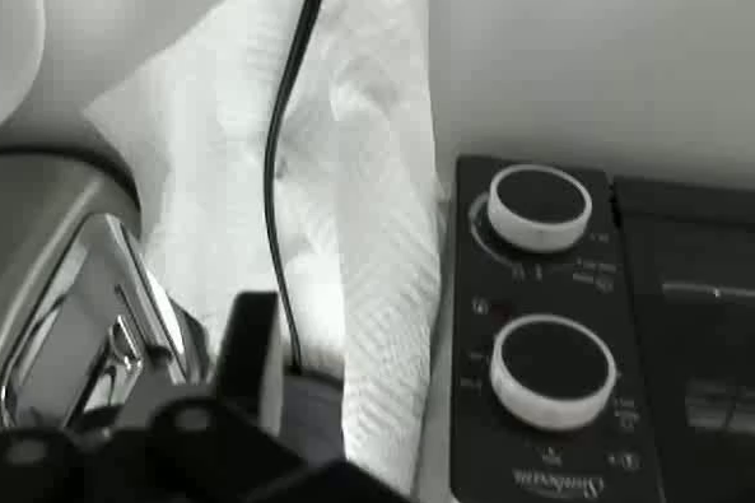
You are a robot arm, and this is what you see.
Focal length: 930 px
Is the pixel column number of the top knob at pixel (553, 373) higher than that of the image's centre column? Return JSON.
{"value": "yes"}

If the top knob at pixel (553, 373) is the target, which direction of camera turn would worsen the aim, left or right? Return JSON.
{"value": "left"}

